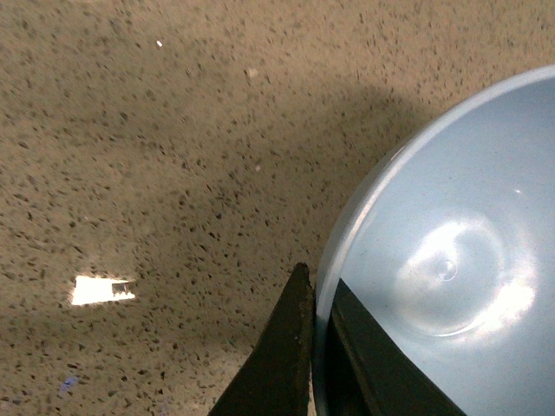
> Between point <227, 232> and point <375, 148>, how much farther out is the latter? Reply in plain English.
It's 0.027 meters farther away.
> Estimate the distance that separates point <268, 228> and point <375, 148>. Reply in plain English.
Roughly 0.068 meters in a straight line.
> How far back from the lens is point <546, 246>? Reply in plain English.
I'd say 0.131 meters.
